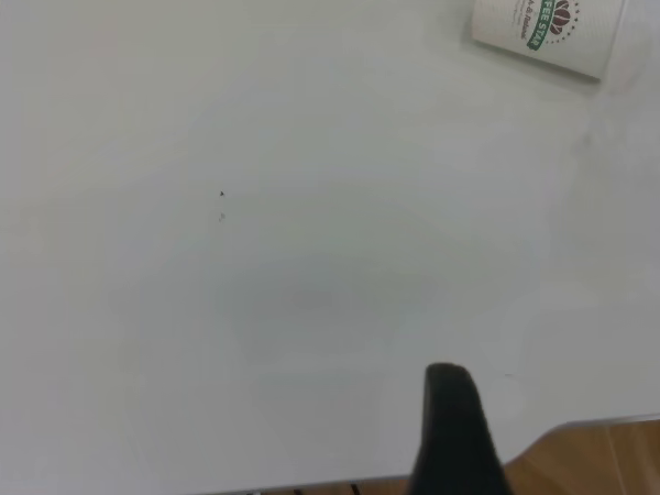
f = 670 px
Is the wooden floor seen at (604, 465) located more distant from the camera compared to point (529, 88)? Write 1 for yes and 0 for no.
1
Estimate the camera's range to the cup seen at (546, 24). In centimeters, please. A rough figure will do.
55
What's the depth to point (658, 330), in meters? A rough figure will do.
0.50
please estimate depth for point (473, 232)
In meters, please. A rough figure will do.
0.54
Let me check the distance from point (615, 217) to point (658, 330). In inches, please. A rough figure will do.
4
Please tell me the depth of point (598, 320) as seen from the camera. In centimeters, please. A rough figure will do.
50
